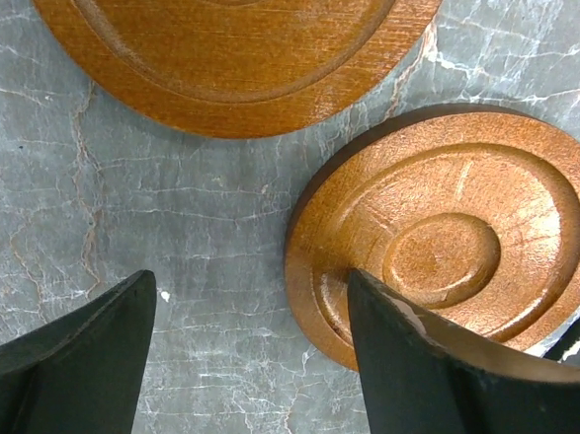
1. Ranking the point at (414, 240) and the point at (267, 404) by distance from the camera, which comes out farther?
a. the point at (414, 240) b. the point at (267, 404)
b
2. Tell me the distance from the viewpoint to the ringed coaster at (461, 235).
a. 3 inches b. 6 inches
b
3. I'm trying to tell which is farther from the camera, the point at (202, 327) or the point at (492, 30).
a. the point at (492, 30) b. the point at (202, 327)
b
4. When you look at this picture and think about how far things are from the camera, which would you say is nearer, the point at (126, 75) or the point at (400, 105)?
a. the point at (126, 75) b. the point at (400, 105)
a
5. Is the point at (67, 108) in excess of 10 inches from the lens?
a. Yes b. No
b
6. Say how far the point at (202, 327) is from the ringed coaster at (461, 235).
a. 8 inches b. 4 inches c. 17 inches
b
